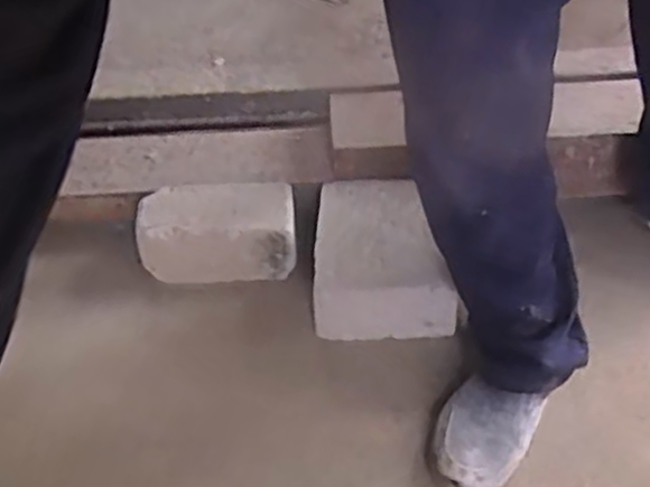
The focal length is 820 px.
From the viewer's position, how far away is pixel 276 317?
42.03 inches

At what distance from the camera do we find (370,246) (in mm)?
1006

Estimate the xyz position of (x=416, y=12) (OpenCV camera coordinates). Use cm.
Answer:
(6.7, -16.9, 60.0)

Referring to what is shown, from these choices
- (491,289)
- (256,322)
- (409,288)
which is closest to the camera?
(491,289)

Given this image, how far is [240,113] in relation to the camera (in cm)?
117.2

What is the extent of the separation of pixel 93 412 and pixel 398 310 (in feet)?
1.22

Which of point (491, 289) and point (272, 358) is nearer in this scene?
point (491, 289)

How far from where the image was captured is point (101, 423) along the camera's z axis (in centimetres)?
93.8

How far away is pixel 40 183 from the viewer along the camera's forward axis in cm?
36.1

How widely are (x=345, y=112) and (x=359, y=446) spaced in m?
0.44

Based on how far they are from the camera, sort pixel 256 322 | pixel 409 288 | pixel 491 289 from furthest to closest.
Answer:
1. pixel 256 322
2. pixel 409 288
3. pixel 491 289

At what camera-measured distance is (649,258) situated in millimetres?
1081

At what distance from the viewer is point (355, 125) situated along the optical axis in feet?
3.54

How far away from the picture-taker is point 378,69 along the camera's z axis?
1.43 m

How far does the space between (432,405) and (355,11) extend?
83.1cm

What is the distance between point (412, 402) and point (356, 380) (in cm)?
7.5

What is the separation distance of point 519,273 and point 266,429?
1.163 ft

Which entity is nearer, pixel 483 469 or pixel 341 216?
pixel 483 469

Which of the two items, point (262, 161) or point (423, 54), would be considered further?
point (262, 161)

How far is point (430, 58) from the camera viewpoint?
61.0cm

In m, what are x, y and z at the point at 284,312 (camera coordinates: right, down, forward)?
(-0.053, 0.091, 1.072)

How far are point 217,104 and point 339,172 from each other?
21.7 centimetres

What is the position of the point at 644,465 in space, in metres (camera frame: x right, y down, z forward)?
(0.358, 0.248, 0.886)
